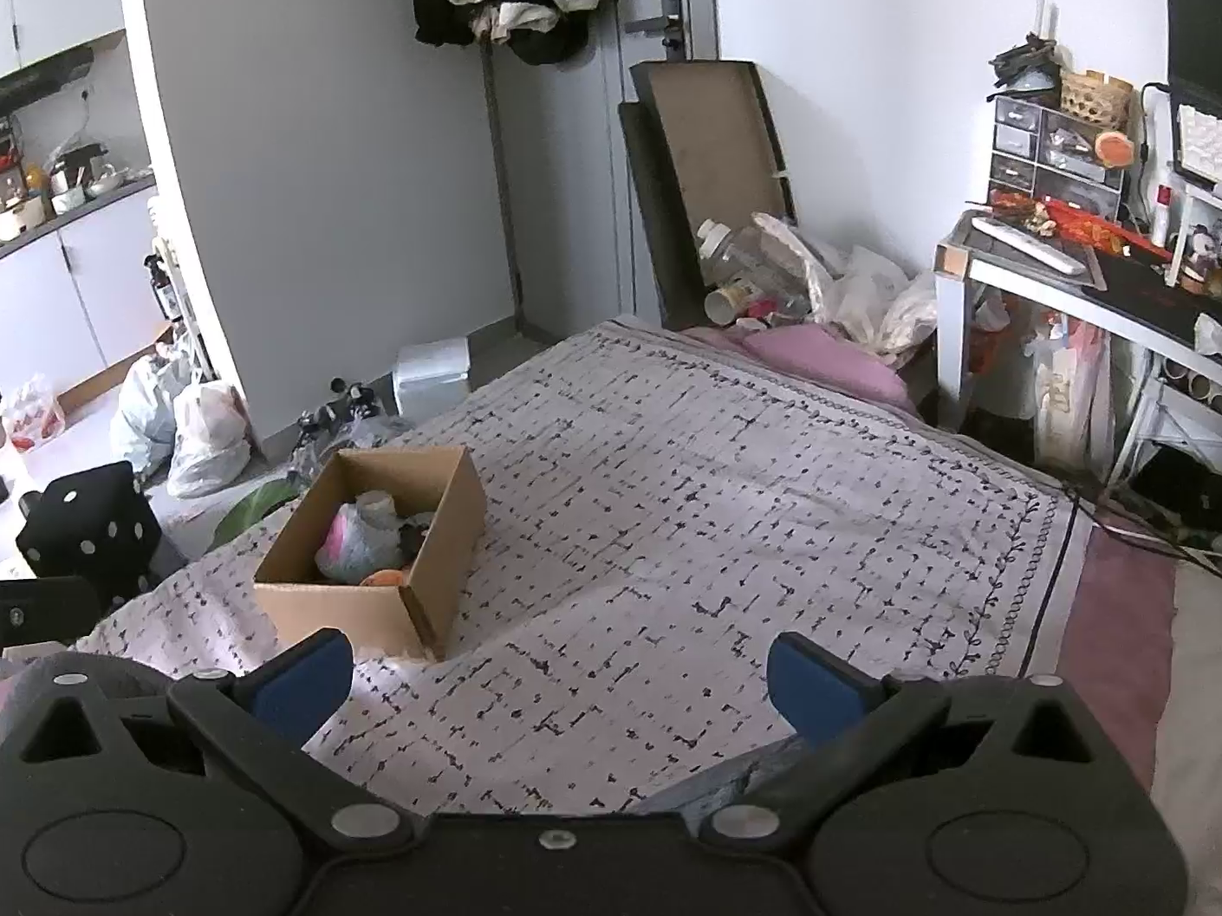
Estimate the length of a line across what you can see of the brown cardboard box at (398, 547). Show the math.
True size ≈ 18.9 cm
Edge pixels: (280, 530), (473, 559)
Apparent size = sqrt((473 - 280)^2 + (559 - 530)^2) = 195 px
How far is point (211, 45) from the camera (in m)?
1.09
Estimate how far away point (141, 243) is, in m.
2.12
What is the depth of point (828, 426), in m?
0.74
